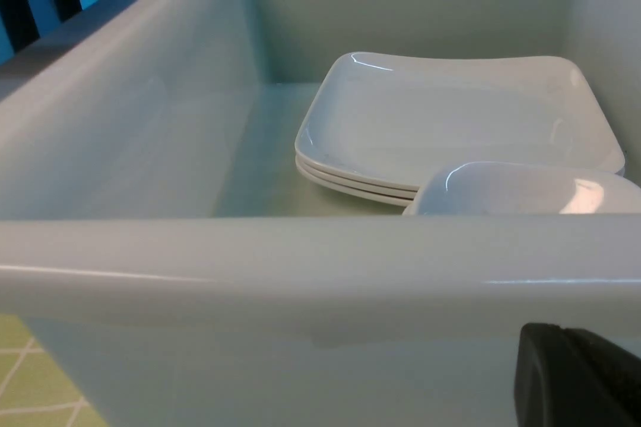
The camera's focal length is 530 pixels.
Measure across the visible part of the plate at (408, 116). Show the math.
Actual size ≈ 23.7 cm
Edge pixels: (304, 119), (609, 126)
Size in pixels = √((609 − 304)² + (126 − 119)²) = 305 px
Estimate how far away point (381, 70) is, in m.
0.526
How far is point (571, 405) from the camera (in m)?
0.084
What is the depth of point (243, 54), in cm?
50.5
